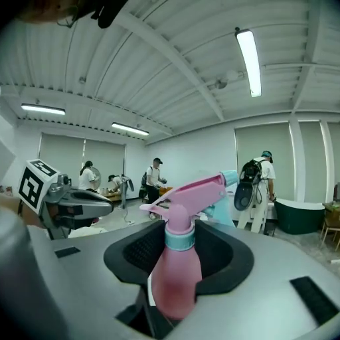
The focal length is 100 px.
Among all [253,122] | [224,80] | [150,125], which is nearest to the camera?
[224,80]

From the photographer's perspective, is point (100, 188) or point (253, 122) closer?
point (253, 122)

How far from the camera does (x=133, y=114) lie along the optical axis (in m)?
2.527

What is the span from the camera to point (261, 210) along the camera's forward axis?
1.123 m

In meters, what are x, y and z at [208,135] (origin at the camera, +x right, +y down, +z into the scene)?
(1.209, -1.092, 2.913)

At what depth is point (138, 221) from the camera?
2.510 meters

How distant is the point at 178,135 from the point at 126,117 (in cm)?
196.3

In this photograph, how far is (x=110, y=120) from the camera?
9.373 ft

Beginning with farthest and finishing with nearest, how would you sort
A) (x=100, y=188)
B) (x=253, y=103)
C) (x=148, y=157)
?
(x=148, y=157)
(x=100, y=188)
(x=253, y=103)

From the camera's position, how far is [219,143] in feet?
8.835

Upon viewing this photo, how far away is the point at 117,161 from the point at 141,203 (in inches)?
80.22

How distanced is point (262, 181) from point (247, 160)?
1.318 metres

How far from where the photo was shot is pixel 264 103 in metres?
1.497

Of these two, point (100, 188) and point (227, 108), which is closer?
point (227, 108)

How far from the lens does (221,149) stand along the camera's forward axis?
2.658 m

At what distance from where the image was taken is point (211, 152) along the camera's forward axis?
2.858 m

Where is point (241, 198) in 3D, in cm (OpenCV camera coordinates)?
(112.5, 45.9, 132.3)

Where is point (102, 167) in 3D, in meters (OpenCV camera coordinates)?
(-2.764, -0.093, 3.795)

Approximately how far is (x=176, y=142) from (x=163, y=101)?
1.806m

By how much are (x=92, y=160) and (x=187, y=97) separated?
396.2 cm

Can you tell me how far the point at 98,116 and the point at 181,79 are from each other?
258.3cm

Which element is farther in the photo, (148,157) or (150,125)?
(148,157)

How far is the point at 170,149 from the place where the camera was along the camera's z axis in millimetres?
3952
